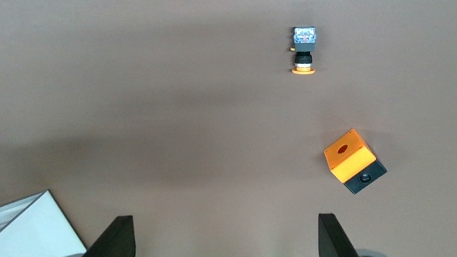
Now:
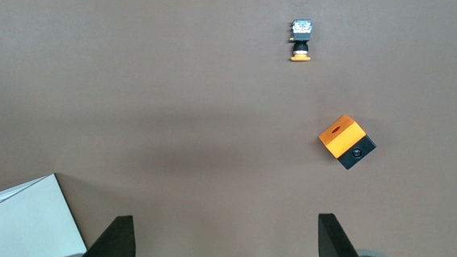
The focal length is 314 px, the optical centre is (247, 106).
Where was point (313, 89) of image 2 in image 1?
[318, 102]
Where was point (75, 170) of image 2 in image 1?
[69, 186]
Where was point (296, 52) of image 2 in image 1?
[298, 66]
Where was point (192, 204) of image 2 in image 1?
[192, 217]
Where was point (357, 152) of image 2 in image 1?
[365, 177]
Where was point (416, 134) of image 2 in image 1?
[433, 147]
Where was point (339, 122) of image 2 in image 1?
[346, 139]
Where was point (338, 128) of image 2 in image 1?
[345, 147]
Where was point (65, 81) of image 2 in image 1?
[45, 98]
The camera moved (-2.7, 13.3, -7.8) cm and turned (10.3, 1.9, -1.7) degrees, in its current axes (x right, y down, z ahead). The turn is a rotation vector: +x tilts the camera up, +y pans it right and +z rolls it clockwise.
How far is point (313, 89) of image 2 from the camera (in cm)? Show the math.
Same point in image 1: (318, 102)
Lens distortion: small
Without the rotation = (318, 102) rotated by (-10.3, -1.9, 1.7) degrees = (307, 161)
Parallax in y = 161 − 89 = 72 px
Pixels from centre = 161 − 106 = 55 px
Depth = (focal length × move down − pixels from centre × move ahead) / parallax = (314 × 13.3 − 55 × (-7.8)) / 72 = (4176.2 − (-429)) / 72 = 4605.2 / 72 = 64.0 cm
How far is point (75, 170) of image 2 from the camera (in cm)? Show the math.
Same point in image 1: (69, 186)
Lens distortion: small
Without the rotation = (69, 186) rotated by (-10.3, -1.9, 1.7) degrees = (39, 246)
Parallax in y = 246 − 170 = 76 px
Pixels from centre = 246 − 106 = 140 px
Depth = (focal length × move down − pixels from centre × move ahead) / parallax = (314 × 13.3 − 140 × (-7.8)) / 76 = (4176.2 − (-1092)) / 76 = 5268.2 / 76 = 69.3 cm
